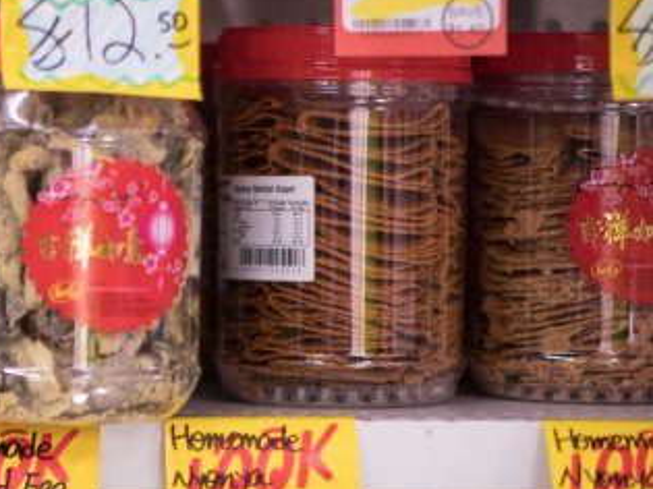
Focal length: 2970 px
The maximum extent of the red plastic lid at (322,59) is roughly 0.1 meters.
